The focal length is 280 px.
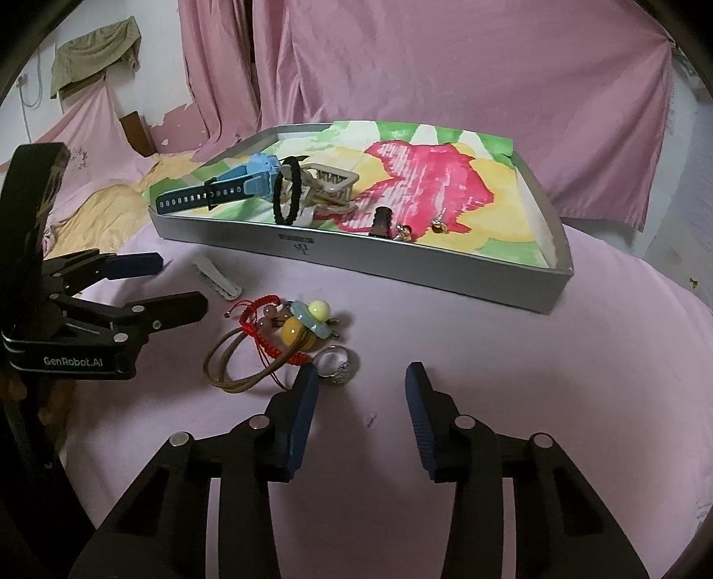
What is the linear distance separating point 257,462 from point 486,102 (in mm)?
981

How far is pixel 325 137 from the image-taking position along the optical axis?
0.33m

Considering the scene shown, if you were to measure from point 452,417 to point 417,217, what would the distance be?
16.4cm

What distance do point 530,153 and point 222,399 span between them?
3.274 feet

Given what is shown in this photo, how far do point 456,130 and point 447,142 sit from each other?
0.082ft

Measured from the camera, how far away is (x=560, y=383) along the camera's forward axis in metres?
0.12

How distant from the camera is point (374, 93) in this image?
71.6cm

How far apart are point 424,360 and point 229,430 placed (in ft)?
0.34

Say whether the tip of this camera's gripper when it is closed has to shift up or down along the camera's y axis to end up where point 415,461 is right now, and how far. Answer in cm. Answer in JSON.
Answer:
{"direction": "down", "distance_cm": 3.3}

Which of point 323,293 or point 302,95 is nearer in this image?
point 323,293

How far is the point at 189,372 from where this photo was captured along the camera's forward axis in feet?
0.42

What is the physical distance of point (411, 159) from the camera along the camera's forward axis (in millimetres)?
283

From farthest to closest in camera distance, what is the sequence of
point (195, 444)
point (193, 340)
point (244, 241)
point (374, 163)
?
point (374, 163), point (244, 241), point (193, 340), point (195, 444)

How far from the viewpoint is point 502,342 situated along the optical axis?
0.14 meters

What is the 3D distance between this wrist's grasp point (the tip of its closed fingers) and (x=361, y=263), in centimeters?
6.6

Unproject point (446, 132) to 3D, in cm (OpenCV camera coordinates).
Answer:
(11.0, -21.0, 28.4)

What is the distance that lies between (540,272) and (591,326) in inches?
2.89

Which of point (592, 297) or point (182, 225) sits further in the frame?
point (182, 225)

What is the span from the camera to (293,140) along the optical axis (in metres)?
0.34

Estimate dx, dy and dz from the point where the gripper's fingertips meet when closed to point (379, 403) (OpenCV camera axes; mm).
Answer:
(8, 11, -9)

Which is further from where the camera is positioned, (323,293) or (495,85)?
(495,85)

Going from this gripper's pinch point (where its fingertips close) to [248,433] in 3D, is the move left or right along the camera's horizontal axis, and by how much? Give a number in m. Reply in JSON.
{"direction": "left", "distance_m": 0.033}

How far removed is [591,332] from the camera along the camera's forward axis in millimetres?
134

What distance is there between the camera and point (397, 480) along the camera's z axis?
96 mm

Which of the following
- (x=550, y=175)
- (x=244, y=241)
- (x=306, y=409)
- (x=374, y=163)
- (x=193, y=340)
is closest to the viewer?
(x=306, y=409)

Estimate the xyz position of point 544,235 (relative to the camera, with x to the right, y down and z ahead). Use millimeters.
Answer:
(141, -50, 170)

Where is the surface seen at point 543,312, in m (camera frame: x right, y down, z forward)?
(0.117, 0.008, 0.144)
